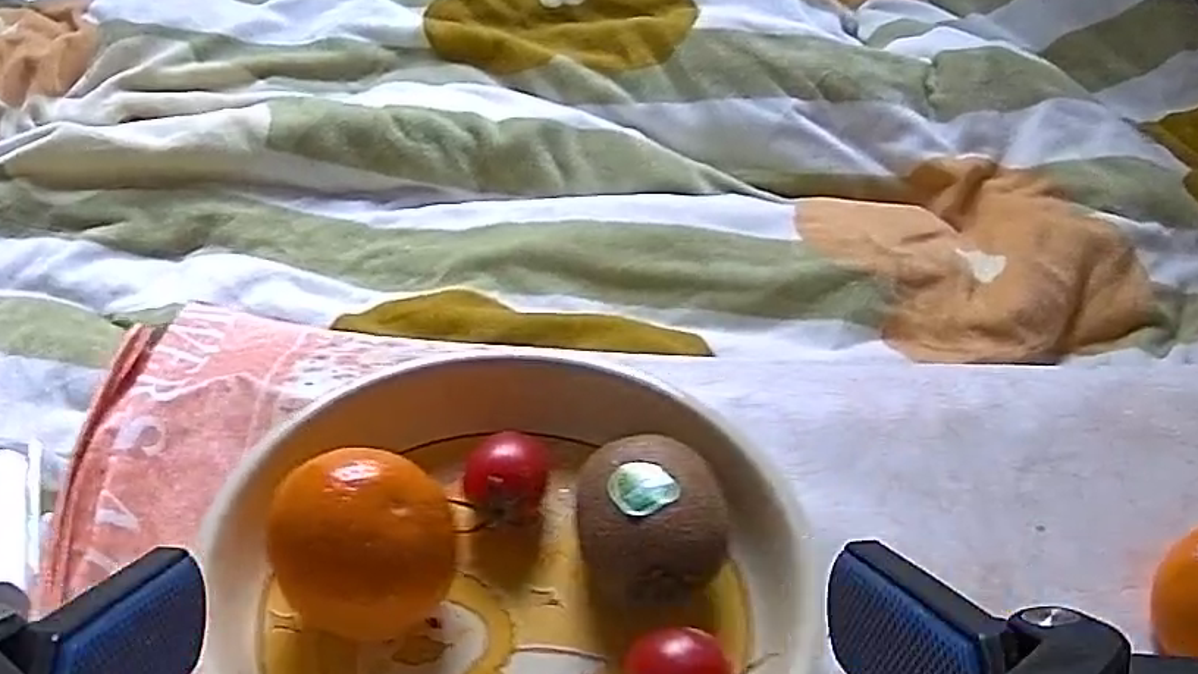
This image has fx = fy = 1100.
To make space for a caption beside the kiwi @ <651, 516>, away from the small orange fruit @ <357, 529>, should the image be padded on the left or right edge?
A. left
B. right
B

Sweeping across the picture rightward, which of the kiwi or the small orange fruit @ <357, 529> gets touched first?
A. the kiwi
B. the small orange fruit
B

